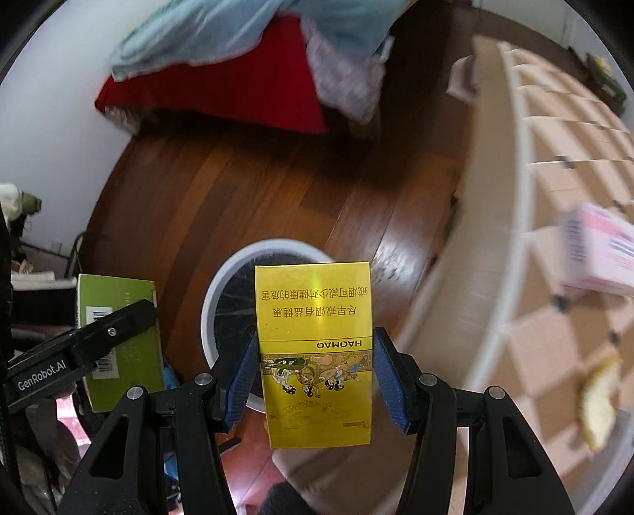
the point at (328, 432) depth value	10.7 centimetres.
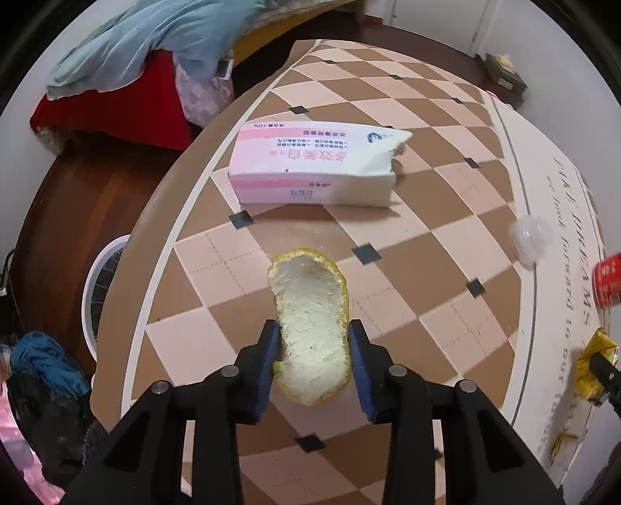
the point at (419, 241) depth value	14.4 centimetres.
